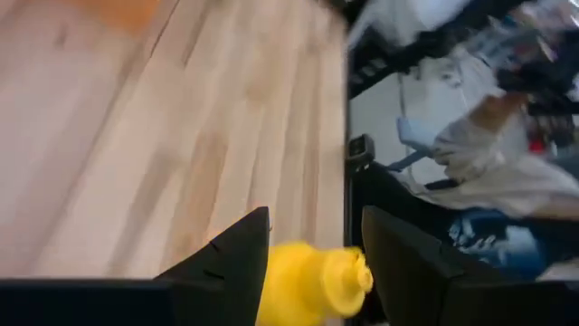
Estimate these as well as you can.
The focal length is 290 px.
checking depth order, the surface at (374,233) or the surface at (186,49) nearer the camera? surface at (374,233)
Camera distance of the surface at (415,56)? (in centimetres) 85.8
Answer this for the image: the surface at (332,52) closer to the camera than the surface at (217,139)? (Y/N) N
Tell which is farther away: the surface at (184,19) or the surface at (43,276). surface at (184,19)
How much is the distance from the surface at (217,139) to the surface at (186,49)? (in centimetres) 14.2
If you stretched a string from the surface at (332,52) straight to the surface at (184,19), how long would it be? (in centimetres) 35.4
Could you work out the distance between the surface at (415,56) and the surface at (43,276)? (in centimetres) 93.7
